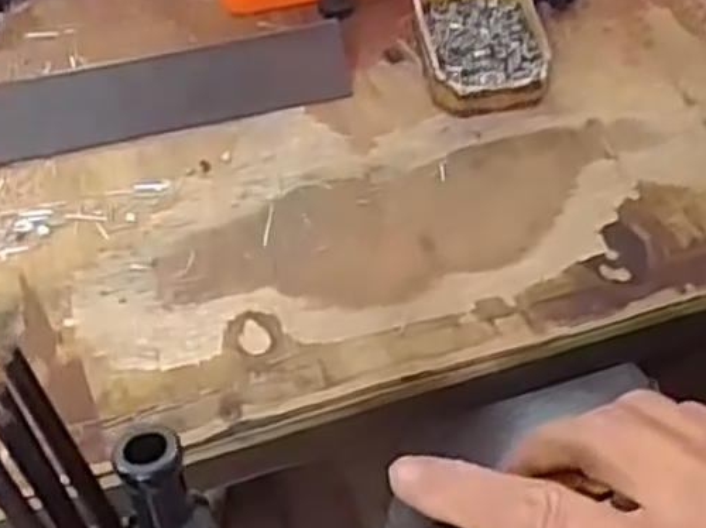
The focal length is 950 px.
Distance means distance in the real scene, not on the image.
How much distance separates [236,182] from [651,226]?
0.198 m

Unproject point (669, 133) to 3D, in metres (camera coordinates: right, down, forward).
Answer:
(0.155, -0.064, 0.469)

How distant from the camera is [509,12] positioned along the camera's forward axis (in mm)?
509

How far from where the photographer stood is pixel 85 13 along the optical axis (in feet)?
1.751

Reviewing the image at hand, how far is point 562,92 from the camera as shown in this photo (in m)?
0.489

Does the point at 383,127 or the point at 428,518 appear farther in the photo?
the point at 383,127

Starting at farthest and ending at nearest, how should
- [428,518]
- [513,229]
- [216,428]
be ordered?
1. [513,229]
2. [216,428]
3. [428,518]

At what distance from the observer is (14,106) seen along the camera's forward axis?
471 mm

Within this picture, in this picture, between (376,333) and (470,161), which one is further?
(470,161)

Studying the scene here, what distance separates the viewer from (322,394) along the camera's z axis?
0.405m

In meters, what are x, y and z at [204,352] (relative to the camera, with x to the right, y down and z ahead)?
(-0.065, 0.039, 0.415)

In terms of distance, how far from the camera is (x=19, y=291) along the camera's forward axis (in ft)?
1.428

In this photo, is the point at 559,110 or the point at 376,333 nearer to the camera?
the point at 376,333

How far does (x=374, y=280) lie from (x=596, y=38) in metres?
0.187

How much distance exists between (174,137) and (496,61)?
168mm

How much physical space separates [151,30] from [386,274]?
0.201 m

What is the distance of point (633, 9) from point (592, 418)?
1.027 ft

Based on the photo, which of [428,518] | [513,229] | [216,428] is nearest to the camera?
[428,518]

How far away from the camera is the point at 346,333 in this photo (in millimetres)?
420

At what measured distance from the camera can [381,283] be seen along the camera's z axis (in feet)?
1.422

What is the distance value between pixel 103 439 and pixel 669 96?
1.044 ft

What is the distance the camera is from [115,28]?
0.525 metres

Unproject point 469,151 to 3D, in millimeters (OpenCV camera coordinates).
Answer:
(57, -55, 469)
